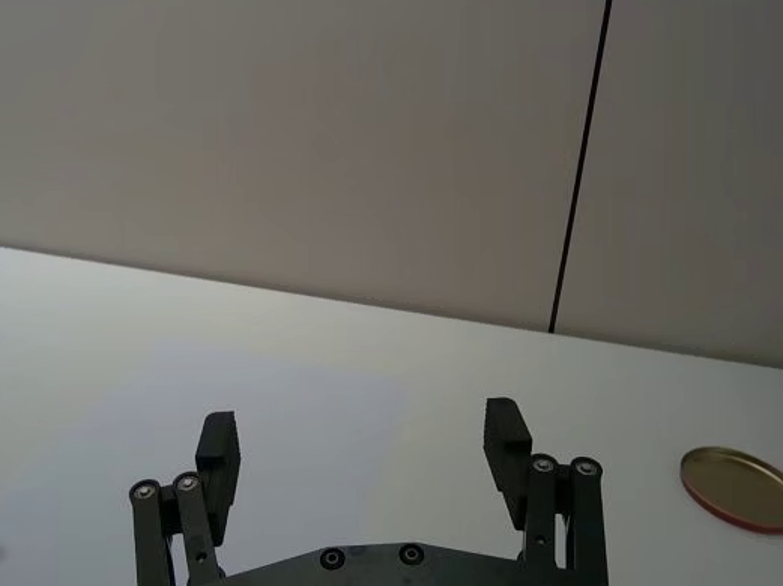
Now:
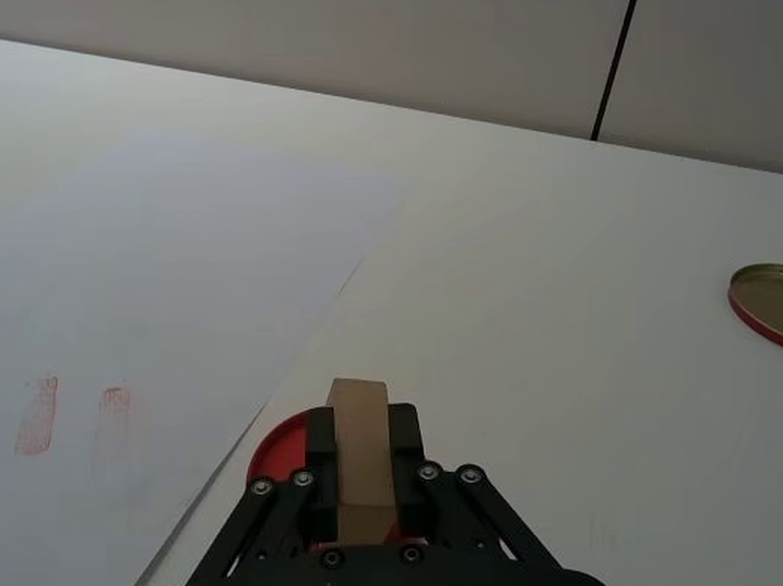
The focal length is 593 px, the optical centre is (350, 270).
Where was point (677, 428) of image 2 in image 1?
out of view
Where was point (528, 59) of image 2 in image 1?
[487, 266]
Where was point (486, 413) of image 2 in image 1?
out of view
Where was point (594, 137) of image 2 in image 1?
[551, 330]
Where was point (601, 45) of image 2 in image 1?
[546, 256]
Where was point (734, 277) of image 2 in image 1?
[683, 459]
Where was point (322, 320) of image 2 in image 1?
[347, 528]
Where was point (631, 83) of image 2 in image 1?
[573, 284]
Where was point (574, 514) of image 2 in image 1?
out of view
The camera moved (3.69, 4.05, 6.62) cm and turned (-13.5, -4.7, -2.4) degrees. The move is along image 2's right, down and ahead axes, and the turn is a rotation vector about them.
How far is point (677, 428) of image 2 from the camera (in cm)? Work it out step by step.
Same point in image 1: out of view, so can't triangulate
Depth by eye: about 25.1 cm
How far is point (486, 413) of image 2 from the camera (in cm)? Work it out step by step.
Same point in image 1: out of view, so can't triangulate
Depth by eye: about 25.4 cm
